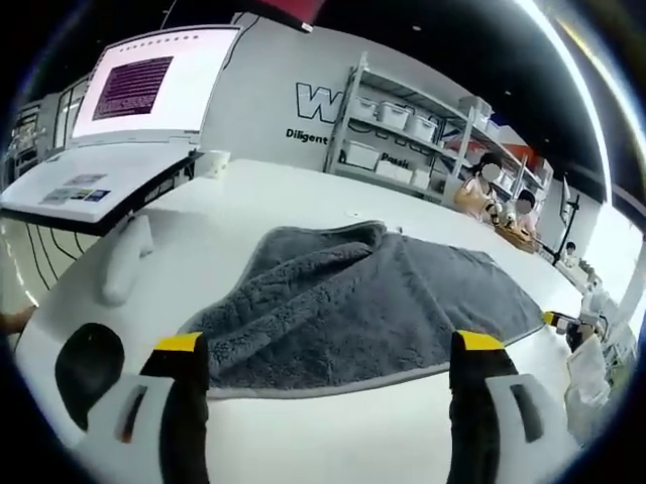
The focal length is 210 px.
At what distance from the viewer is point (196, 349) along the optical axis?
77 millimetres

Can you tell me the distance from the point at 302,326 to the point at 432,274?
0.27 meters

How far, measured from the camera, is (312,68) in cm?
201.8

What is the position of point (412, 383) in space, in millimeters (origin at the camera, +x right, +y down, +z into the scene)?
(81, 136, 159)

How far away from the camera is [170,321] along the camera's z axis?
0.15 m

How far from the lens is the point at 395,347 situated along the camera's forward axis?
19.2cm

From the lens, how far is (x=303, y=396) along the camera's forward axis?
13.4 centimetres

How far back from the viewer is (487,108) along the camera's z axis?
1881 mm

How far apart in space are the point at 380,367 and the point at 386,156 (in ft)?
9.66

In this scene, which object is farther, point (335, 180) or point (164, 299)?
point (335, 180)

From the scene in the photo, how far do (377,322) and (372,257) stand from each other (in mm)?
118

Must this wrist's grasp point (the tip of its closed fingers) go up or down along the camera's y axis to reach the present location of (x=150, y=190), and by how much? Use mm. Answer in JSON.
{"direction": "up", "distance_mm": 98}

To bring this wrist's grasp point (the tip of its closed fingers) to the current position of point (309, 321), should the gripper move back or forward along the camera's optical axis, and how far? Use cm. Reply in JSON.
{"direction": "forward", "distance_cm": 7.1}

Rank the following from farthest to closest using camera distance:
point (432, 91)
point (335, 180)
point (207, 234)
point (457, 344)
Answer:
point (432, 91) > point (335, 180) > point (207, 234) > point (457, 344)

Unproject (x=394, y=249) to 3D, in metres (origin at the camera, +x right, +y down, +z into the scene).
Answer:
(0.123, 0.015, 0.379)

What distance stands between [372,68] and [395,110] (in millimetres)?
920

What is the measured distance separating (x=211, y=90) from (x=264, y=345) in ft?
1.16

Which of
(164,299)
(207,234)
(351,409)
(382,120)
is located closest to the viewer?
(351,409)

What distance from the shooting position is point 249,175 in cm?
68.2

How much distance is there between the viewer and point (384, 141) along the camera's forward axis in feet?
8.55

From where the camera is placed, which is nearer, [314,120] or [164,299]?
[164,299]

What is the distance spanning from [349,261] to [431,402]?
0.20 meters

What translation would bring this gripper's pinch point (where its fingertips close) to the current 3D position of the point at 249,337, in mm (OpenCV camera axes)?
(-56, 22, 18)

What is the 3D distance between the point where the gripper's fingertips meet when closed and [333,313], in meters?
0.10

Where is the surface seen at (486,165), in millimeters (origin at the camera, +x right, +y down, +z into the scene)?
(1301, -619, 1314)

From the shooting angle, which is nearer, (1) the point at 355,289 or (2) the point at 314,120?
(1) the point at 355,289

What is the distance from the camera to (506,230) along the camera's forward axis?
3.559 ft
